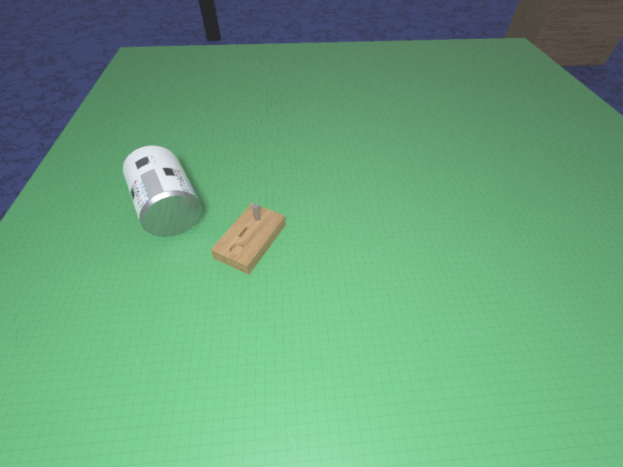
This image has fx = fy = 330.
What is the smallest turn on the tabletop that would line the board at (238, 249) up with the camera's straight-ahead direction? Approximately 26°.
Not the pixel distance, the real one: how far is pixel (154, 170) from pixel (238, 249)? Approximately 14.2 centimetres.
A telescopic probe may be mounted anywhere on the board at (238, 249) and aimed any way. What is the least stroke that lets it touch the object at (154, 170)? Approximately 4.4 centimetres.
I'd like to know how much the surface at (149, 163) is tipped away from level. Approximately 0°.
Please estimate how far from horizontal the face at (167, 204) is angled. Approximately 90°.
